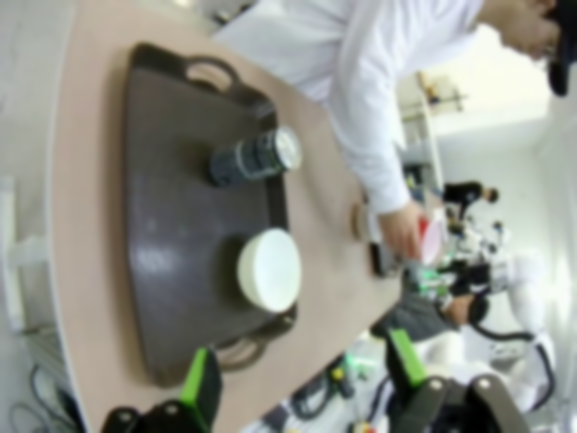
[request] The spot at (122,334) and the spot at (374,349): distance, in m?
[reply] about 0.994 m
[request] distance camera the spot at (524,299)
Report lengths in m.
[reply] about 0.742 m
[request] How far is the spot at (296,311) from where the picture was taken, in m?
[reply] about 0.515 m
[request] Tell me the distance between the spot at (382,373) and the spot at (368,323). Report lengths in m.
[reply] about 0.328 m
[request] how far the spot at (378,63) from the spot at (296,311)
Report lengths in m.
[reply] about 0.438 m
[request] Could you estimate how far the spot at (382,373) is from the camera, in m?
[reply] about 1.055 m
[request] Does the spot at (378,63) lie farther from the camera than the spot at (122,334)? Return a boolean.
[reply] true
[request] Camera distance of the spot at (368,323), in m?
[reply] about 0.880 m
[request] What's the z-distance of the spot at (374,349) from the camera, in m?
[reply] about 1.087 m
